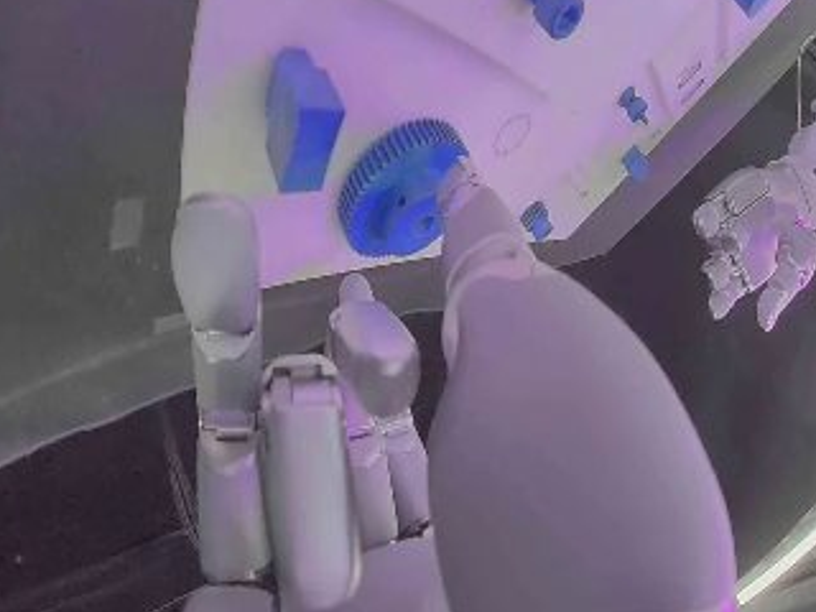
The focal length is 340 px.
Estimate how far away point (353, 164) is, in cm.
12.2
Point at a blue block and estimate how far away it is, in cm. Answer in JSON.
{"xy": [304, 113], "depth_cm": 6.5}
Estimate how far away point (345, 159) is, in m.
0.12
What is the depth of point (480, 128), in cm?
14.9
